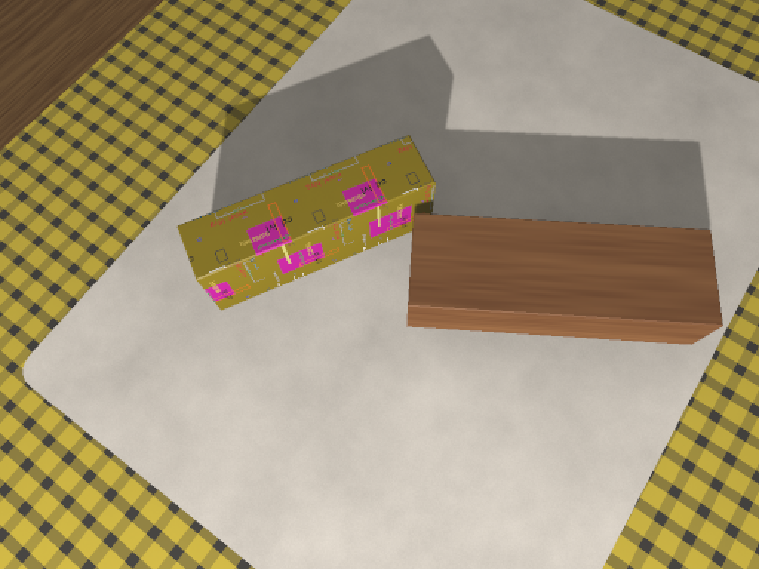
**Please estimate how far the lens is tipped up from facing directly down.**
21 deg

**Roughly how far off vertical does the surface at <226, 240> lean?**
90 deg

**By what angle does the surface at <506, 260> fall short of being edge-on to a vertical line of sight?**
90 deg

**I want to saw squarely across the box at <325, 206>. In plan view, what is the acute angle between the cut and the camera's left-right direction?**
69 deg

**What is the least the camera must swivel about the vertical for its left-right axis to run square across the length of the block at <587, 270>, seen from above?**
82 deg

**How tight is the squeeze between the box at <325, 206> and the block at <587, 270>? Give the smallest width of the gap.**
0.6 cm

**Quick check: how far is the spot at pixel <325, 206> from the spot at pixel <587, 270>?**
14.9 cm

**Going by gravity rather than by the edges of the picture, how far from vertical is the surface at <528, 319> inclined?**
2 deg

